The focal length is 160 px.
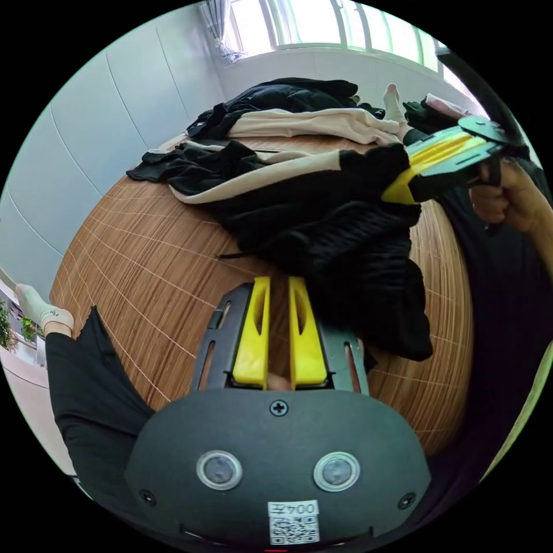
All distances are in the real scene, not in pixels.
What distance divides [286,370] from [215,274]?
140mm

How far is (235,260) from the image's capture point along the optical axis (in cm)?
20.3

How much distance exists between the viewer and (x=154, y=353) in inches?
6.32

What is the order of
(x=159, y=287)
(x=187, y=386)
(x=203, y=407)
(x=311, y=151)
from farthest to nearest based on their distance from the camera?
(x=311, y=151) > (x=159, y=287) > (x=187, y=386) > (x=203, y=407)

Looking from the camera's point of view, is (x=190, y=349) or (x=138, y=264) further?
(x=138, y=264)

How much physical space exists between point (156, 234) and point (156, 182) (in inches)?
10.65

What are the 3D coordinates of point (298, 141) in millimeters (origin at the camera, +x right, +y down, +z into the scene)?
(53, -374, 336)

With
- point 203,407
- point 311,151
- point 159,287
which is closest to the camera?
point 203,407

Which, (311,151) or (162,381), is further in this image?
(311,151)

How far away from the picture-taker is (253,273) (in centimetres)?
19.2

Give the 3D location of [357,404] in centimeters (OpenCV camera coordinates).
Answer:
(2.8, 4.4, 4.5)

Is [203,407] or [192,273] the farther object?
[192,273]

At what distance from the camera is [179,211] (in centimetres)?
26.3

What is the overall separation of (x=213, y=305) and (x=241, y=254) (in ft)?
0.231

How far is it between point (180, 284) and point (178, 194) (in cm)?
21.2

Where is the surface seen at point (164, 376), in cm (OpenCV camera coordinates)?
(-14.0, 11.6, 14.9)

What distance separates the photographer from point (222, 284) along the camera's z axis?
191mm

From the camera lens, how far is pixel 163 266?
0.698 ft

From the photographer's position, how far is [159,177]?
33.6cm

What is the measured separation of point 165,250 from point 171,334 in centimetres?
13.9

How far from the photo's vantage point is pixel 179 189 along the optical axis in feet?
0.882

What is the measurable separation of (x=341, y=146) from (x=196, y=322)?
48.5cm

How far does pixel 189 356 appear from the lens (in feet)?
0.521
